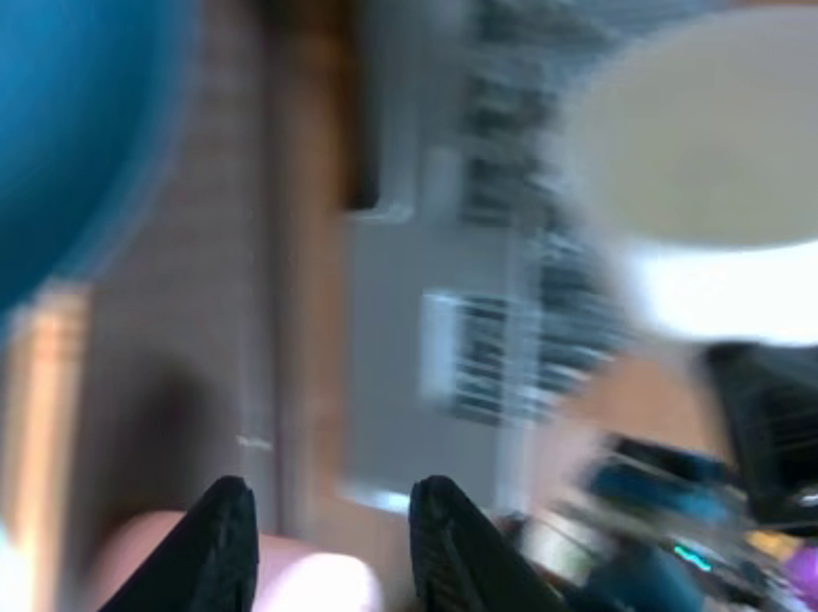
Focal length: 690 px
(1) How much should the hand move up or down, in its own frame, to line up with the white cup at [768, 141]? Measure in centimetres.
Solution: Up by 3.3 centimetres
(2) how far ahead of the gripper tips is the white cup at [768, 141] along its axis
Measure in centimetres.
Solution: Roughly 7.2 centimetres
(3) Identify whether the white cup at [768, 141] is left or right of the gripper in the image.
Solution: Right
